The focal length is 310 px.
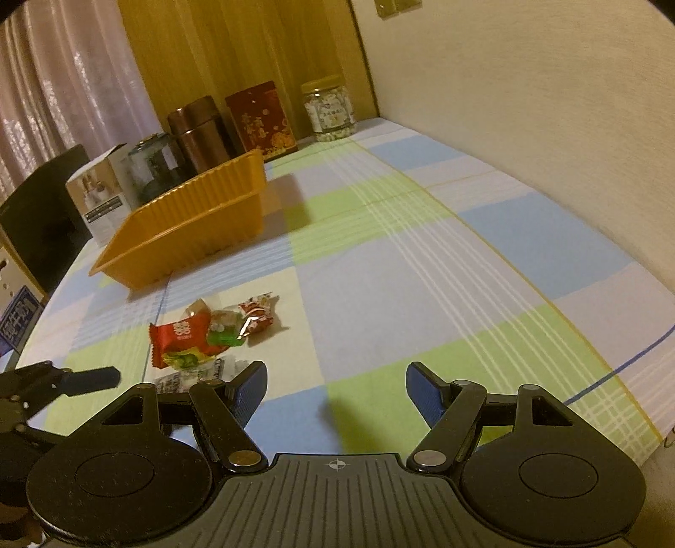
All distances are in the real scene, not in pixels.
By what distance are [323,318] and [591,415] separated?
208 millimetres

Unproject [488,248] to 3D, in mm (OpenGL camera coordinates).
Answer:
(137, 39, -261)

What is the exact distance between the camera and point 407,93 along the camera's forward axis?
523mm

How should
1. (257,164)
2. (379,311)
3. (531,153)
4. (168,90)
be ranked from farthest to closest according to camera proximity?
(168,90) > (257,164) > (531,153) > (379,311)

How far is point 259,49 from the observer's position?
54.0 cm

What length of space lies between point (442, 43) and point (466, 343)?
1.402ft

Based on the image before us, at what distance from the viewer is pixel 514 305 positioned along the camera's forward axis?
0.21 meters

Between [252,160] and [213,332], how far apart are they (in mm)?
332

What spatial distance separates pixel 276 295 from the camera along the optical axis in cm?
29.1

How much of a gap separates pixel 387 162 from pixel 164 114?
53.3cm

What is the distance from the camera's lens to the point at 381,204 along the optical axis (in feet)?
1.20

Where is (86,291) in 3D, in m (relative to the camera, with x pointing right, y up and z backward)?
(-0.455, 0.000, -0.444)

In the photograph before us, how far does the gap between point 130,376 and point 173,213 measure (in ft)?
1.09

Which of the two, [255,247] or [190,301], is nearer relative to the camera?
[190,301]

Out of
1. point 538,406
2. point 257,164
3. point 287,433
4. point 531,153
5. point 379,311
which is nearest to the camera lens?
point 538,406

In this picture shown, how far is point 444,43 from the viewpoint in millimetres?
333

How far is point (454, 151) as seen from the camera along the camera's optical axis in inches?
17.33

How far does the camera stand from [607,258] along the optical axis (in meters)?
0.21

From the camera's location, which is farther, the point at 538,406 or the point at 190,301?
the point at 190,301

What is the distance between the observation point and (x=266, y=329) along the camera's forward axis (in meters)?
0.26

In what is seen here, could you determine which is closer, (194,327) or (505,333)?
(505,333)

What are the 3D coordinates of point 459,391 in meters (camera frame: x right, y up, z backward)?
(0.039, -0.032, -0.092)

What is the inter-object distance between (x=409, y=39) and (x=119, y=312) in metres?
0.63
